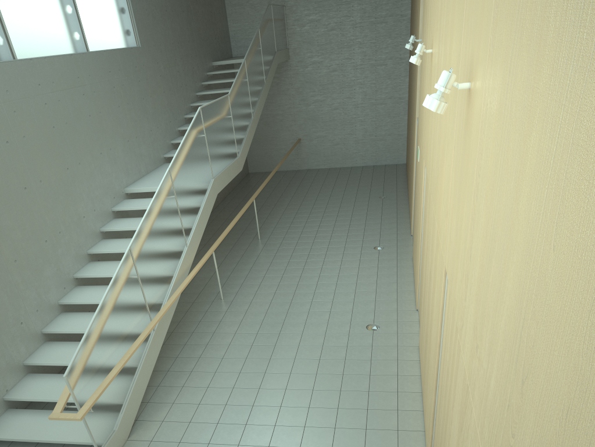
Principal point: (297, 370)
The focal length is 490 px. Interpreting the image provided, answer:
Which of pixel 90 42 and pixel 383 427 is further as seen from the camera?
pixel 90 42

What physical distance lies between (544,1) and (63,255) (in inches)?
261

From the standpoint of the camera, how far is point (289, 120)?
1407 cm

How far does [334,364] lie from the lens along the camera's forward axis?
6142mm

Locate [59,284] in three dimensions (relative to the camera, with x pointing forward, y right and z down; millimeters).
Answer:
(6566, -3165, -1150)

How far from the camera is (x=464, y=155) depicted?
2.54 metres

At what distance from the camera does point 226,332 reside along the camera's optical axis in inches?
278

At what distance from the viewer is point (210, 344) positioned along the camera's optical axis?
683cm

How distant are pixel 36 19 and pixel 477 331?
705 centimetres

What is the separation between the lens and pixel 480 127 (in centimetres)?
207

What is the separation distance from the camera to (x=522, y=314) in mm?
1372

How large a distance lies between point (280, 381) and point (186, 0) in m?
9.29

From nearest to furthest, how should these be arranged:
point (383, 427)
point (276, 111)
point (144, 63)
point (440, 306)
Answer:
point (440, 306) → point (383, 427) → point (144, 63) → point (276, 111)

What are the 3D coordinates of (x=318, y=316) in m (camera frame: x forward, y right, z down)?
(7.19, 0.30, -0.79)

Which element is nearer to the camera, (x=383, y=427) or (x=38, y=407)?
(x=383, y=427)

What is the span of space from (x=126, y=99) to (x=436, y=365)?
286 inches

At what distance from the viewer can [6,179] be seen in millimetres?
5640

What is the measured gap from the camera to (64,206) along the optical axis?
6633 mm

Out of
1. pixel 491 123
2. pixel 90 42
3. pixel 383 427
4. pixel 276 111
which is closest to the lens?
pixel 491 123

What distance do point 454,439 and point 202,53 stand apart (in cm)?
1187

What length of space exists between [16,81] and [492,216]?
6287mm

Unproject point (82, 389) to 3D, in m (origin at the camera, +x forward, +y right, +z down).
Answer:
(4.57, -1.99, 0.16)

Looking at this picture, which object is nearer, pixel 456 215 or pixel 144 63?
pixel 456 215
